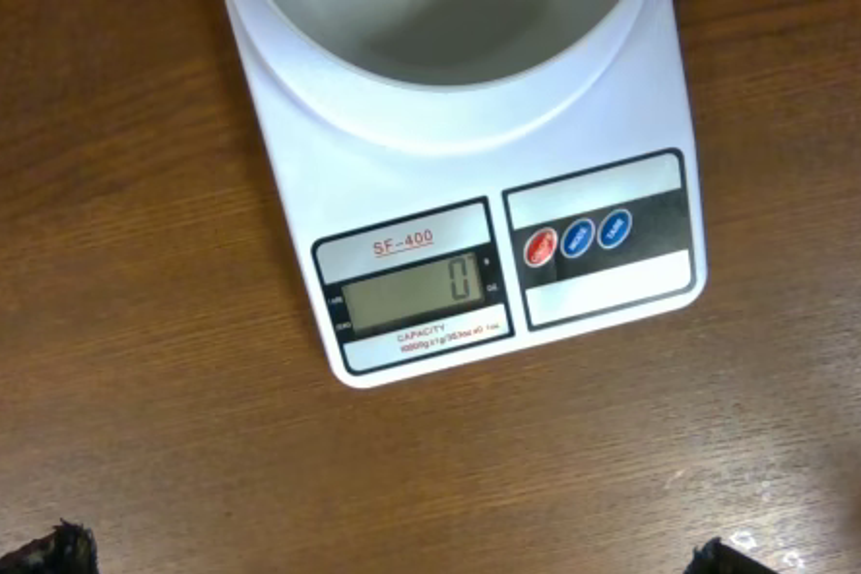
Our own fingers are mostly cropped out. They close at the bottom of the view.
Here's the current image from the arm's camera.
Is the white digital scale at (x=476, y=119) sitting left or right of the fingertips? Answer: right
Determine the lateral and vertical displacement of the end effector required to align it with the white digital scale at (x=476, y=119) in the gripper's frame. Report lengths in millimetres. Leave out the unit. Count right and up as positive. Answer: (26, 48)
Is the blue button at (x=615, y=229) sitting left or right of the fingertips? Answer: right
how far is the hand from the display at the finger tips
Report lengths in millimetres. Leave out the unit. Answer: 158
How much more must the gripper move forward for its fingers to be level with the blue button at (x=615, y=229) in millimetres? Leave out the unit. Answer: 164
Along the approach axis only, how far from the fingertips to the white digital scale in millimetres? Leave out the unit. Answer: 159
